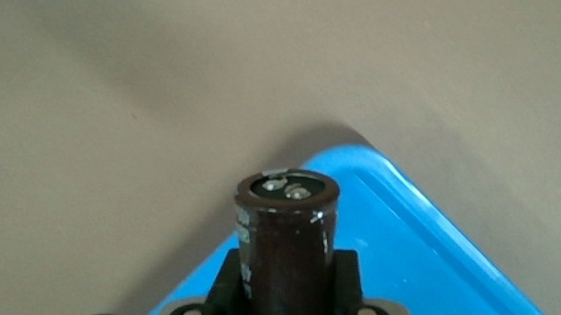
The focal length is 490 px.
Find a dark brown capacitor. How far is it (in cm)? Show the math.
Location: (286, 244)
Opposite edges: (243, 287), (333, 287)
Size in pixels = 333 - 243 = 90 px
Real size ~ 2.6 cm
Distance from the camera = focal length * real size / size in pixels = 490 * 2.6 / 90 = 14.2 cm
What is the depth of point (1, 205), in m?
0.314
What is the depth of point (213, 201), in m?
0.326
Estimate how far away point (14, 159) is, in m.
0.309
